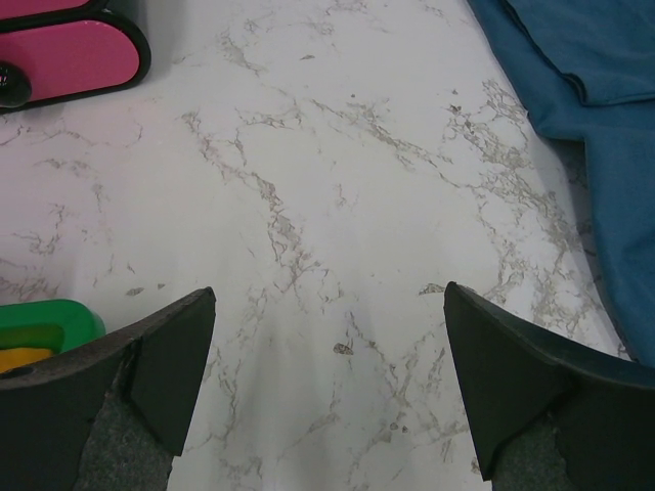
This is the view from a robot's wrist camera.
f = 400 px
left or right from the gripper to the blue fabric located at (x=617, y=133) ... right
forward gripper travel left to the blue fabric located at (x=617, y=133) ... 5.0 in
